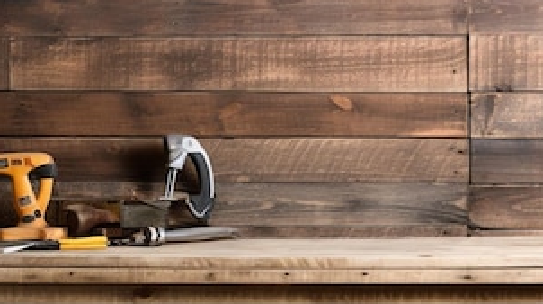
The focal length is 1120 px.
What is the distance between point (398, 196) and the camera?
3.35 m

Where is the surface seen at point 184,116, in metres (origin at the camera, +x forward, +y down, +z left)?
(3.36, -0.11, 0.26)

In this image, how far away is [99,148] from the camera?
3.37 m

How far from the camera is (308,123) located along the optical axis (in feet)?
11.0

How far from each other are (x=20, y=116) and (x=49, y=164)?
0.97 ft

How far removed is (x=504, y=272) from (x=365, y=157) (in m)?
0.73

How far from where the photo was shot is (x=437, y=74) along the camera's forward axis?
3.35 metres

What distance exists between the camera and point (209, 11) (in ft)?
11.0

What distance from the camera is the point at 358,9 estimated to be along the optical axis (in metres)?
3.36

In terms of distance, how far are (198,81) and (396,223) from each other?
0.73 metres

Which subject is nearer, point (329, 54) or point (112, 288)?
point (112, 288)

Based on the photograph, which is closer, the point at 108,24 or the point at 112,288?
the point at 112,288

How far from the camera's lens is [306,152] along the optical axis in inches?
132

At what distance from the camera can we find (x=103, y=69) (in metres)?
3.36

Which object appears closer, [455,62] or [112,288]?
[112,288]

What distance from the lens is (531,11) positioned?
3348 millimetres

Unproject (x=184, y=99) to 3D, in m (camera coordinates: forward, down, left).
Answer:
(3.36, -0.16, 0.26)

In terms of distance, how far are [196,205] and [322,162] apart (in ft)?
1.37

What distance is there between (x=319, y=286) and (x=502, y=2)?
1100 mm

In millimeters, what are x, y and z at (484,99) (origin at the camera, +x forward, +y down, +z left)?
(3353, -155, -634)

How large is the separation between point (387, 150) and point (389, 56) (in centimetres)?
28
